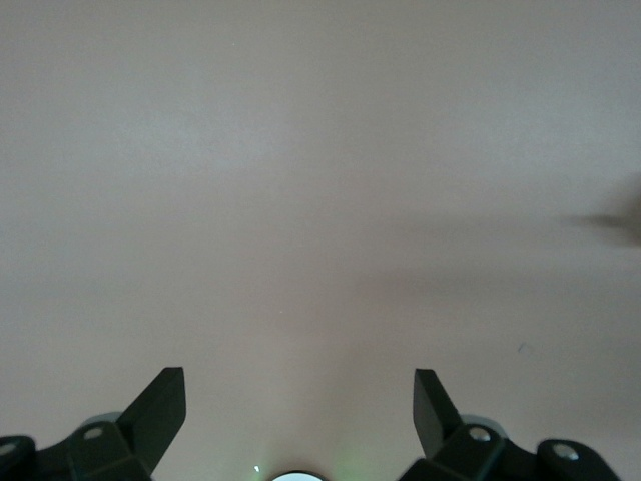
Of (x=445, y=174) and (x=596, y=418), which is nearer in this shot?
(x=445, y=174)

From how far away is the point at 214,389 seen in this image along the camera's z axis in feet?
2.231

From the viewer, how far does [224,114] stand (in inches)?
23.39

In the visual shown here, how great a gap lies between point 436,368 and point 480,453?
0.615 metres

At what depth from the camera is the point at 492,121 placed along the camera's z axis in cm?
59.4

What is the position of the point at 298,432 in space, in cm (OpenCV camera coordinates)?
(-4.4, 33.7, 69.4)

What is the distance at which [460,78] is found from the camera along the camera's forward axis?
0.583m

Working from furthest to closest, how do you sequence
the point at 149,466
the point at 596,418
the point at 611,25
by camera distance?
the point at 596,418 → the point at 611,25 → the point at 149,466

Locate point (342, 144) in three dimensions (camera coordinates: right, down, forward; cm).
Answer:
(2.9, -15.5, 60.2)

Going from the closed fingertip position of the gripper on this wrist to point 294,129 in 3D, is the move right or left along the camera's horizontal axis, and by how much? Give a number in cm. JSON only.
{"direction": "left", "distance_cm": 3.4}

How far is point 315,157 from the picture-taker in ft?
1.987

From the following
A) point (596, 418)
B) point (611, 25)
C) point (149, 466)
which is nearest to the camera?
point (149, 466)

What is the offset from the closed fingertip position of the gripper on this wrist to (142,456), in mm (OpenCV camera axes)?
(-46, 4, -44)

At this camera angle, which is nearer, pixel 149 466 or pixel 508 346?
pixel 149 466

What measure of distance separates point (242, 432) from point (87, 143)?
552mm

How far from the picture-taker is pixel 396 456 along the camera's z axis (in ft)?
2.302

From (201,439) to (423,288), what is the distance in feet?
1.577

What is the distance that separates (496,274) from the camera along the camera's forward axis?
2.095 ft

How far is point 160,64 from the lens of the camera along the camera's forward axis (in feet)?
1.908

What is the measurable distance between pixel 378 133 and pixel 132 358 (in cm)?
56.0

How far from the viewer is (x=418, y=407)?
0.463 ft

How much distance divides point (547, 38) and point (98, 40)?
66.9 cm

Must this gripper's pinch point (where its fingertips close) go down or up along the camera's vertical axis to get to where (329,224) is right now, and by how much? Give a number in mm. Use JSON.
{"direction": "up", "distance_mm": 94}

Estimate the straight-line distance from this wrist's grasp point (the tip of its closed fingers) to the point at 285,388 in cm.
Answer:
55.1

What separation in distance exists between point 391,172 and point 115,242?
46.0cm

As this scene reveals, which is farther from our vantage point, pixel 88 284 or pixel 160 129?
pixel 88 284

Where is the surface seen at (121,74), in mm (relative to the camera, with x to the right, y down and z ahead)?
(-307, -258, 584)
